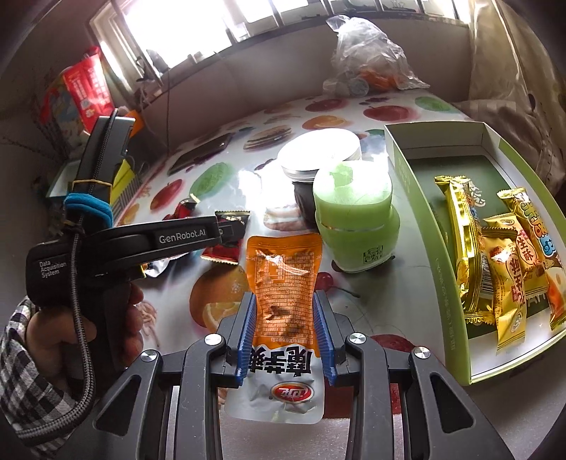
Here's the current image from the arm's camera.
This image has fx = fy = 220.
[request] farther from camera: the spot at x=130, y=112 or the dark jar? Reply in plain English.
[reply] Of the spot at x=130, y=112 and the dark jar, the more distant from the viewpoint is the spot at x=130, y=112.
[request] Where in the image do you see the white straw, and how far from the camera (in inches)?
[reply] This image doesn't seem to have a white straw in it.
